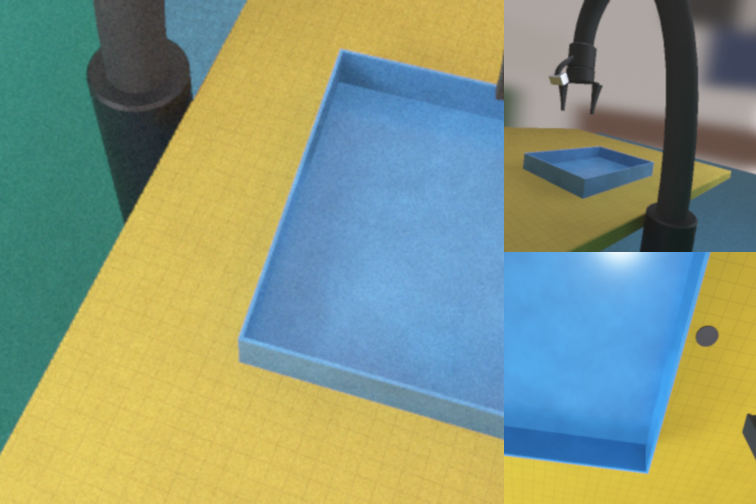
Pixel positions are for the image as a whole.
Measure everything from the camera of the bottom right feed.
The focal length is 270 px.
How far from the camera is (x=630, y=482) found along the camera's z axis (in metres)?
0.353

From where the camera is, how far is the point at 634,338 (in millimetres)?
239

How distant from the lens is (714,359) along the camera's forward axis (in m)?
0.251

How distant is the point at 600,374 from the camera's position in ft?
0.856

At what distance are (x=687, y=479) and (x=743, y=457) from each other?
0.076 meters

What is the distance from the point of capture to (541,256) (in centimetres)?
20.5

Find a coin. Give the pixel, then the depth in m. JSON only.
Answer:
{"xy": [706, 336], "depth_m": 0.236}

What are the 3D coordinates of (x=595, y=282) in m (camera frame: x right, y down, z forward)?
(-0.028, -0.077, 0.214)

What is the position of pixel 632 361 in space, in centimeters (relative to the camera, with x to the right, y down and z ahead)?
(0.2, -1.5, 25.2)

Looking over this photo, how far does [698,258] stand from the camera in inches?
7.14

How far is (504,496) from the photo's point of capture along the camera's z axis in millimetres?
379

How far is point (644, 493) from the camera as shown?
0.364m

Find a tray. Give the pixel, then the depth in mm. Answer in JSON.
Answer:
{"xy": [540, 289], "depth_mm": 218}
